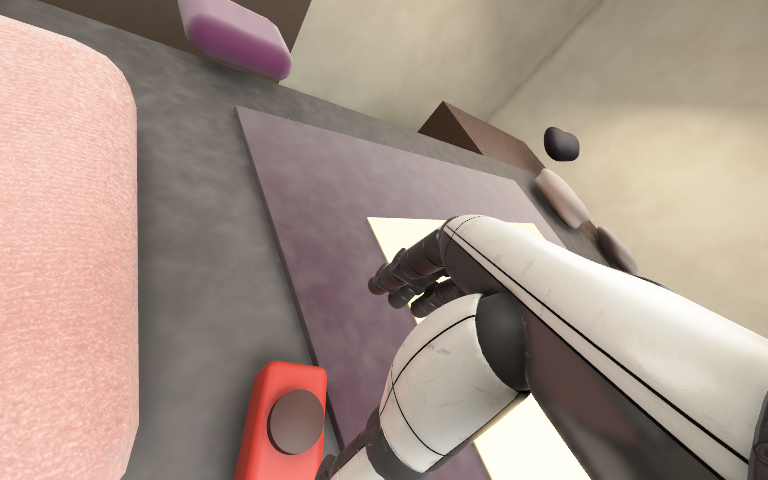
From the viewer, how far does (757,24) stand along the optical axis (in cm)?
220.0

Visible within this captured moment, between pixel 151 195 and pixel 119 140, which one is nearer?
pixel 119 140

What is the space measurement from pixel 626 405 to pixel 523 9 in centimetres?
343.6

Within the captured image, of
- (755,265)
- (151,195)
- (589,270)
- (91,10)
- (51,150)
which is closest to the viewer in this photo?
(589,270)

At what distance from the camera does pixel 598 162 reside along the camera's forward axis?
2914mm

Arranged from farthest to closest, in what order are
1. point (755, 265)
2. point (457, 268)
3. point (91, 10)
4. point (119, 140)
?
point (755, 265)
point (91, 10)
point (119, 140)
point (457, 268)

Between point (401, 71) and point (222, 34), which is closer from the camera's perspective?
point (222, 34)

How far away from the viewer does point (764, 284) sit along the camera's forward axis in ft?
7.236

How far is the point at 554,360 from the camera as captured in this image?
0.078m

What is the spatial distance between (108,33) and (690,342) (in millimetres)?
893

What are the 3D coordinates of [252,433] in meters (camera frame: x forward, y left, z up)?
(0.309, 0.136, -0.200)

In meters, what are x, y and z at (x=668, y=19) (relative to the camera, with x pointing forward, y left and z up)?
(2.538, -2.412, 1.870)

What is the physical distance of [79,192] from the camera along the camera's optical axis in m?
0.276

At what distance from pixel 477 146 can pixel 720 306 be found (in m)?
2.478

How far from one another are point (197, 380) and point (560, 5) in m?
3.757

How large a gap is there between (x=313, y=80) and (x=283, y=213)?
2192mm

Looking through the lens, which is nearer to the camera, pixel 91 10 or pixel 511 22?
pixel 91 10

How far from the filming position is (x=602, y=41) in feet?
9.410

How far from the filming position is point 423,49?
2.513 metres

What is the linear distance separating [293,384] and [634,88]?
3.682 meters

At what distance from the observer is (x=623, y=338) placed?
68 millimetres

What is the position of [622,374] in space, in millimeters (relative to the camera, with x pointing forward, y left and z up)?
(65, -52, -29)

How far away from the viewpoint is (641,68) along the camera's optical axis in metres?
2.670
